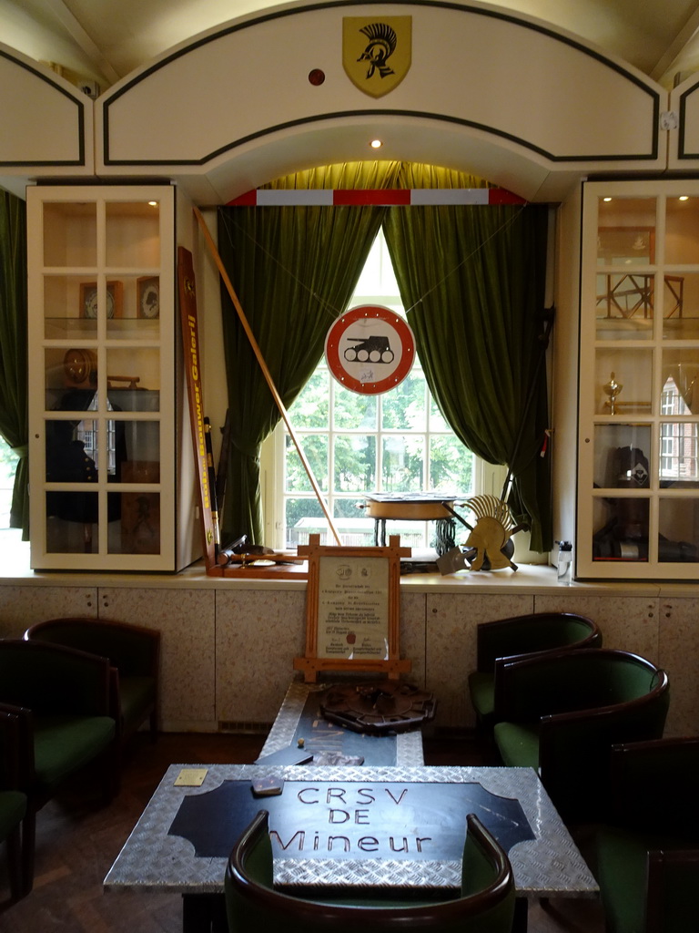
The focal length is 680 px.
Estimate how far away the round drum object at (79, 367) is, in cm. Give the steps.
Edges: (79, 348), (79, 387)
Real size ≈ 21.0 cm
Apparent size = 387 - 348 = 39 px
Depth = focal length * real size / apparent size = 680 * 21.0 / 39 = 366.2 cm
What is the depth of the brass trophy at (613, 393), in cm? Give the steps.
Edges: (613, 372), (612, 414)
Real size ≈ 22.6 cm
Apparent size = sqrt((613 - 612)^2 + (414 - 372)^2) = 42 px
Depth = focal length * real size / apparent size = 680 * 22.6 / 42 = 365.9 cm
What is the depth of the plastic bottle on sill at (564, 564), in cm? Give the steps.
Edges: (565, 540), (563, 582)
Real size ≈ 22.3 cm
Apparent size = sqrt((565 - 563)^2 + (582 - 540)^2) = 42 px
Depth = focal length * real size / apparent size = 680 * 22.3 / 42 = 361.0 cm
